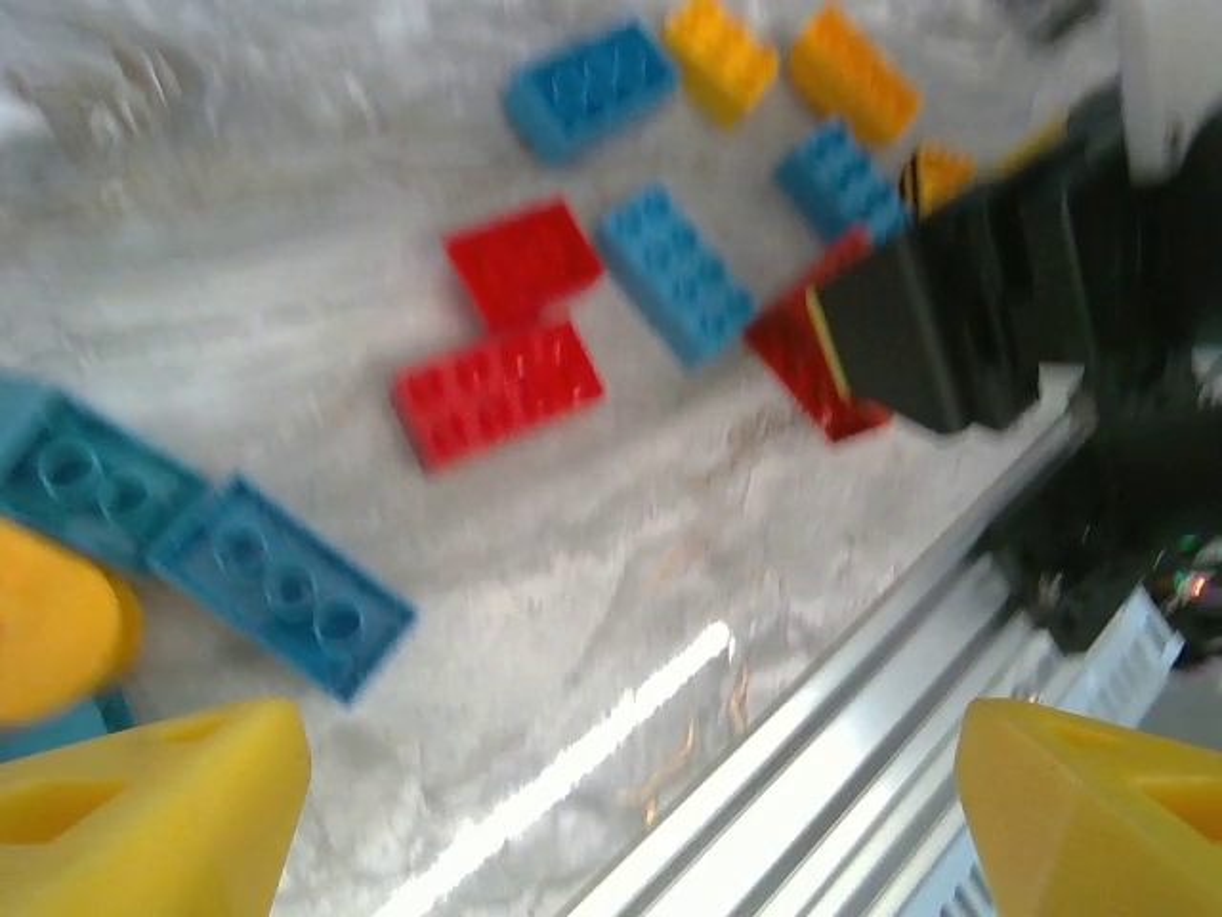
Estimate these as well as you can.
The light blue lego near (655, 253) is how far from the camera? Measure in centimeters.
Its depth is about 27.3 centimeters.

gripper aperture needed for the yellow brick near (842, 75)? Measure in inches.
Roughly 1.5 inches.

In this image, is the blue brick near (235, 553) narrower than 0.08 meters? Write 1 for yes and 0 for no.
1

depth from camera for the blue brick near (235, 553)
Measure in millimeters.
Roughly 198 millimeters from the viewpoint.

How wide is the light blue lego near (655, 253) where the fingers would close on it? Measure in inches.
The light blue lego near (655, 253): about 1.4 inches.

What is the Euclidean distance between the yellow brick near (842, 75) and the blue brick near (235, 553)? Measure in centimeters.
Somewhere around 31.0 centimeters.

